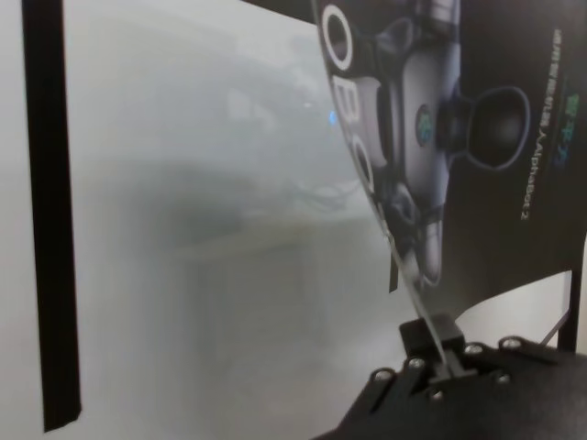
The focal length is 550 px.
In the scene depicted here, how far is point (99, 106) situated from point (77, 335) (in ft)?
0.302

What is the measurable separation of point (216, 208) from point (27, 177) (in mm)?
93

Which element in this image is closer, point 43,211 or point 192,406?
point 43,211

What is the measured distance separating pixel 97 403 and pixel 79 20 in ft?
0.504

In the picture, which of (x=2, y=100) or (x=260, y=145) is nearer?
(x=2, y=100)

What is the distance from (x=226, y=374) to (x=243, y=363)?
13 mm

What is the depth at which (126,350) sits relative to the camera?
0.241m

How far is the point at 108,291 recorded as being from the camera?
0.232 metres

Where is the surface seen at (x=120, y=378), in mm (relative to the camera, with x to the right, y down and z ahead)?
(-77, 64, 240)

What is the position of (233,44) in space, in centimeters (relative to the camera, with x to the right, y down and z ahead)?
(-3.3, -9.2, 27.4)

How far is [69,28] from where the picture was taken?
8.22 inches

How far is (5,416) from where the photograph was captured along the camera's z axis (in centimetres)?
20.3

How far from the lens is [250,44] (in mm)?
283

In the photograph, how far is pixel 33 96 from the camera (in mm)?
200

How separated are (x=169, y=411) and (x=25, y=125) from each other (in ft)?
0.465

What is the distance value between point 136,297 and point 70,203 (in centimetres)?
5.1

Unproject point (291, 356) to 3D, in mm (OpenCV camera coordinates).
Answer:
(-5, 75, 328)

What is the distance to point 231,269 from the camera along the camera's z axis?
0.936 ft

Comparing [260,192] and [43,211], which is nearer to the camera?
[43,211]

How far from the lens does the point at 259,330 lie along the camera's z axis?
0.998ft

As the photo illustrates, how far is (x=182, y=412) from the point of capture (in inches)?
10.48
